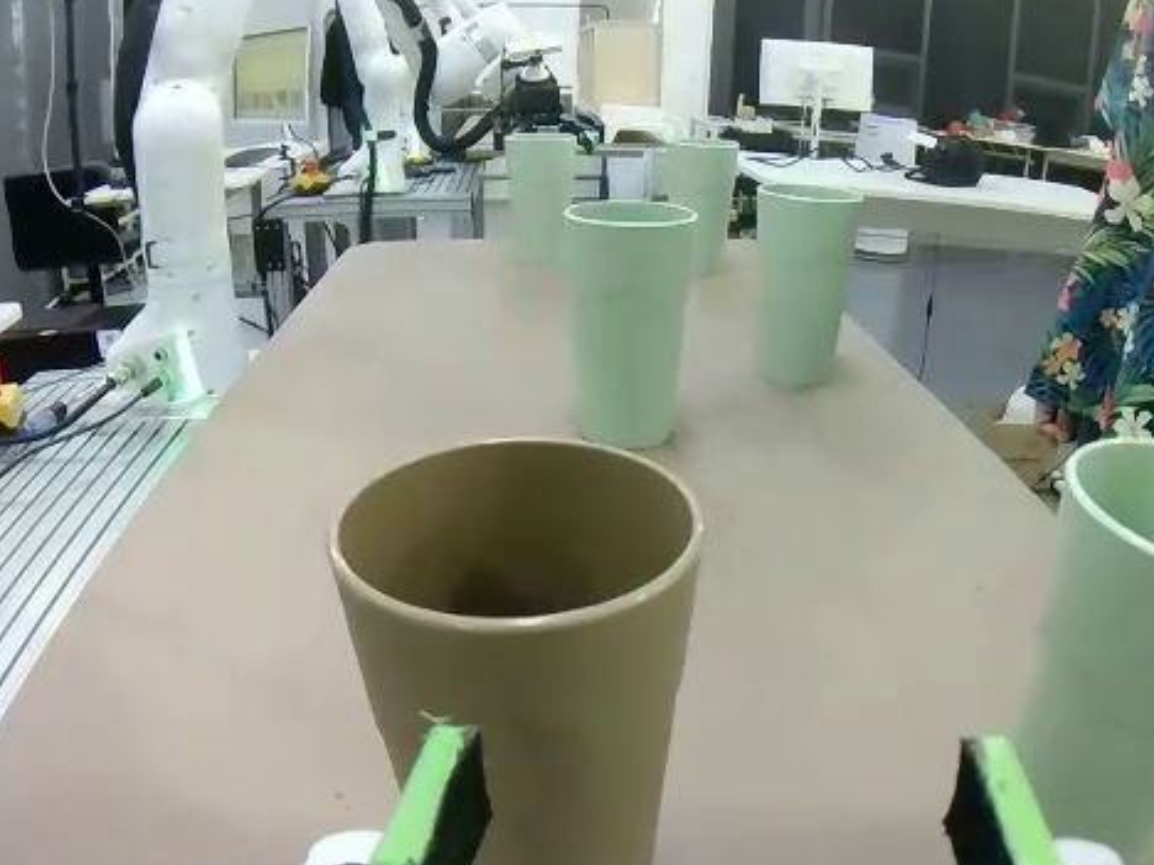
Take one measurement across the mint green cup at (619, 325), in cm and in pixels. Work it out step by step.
Real size ≈ 7.2 cm
Opposite edges: (575, 325), (684, 325)
Apparent size = 684 − 575 = 109 px
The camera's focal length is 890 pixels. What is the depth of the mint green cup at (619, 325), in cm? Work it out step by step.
Depth = focal length × real size ÷ apparent size = 890 × 7.2 ÷ 109 = 58.8 cm
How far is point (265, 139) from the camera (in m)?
3.419
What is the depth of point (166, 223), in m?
0.894
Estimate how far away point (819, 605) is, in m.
0.456
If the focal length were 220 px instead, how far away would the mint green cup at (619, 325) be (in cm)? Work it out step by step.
Depth = focal length × real size ÷ apparent size = 220 × 7.2 ÷ 109 = 14.5 cm
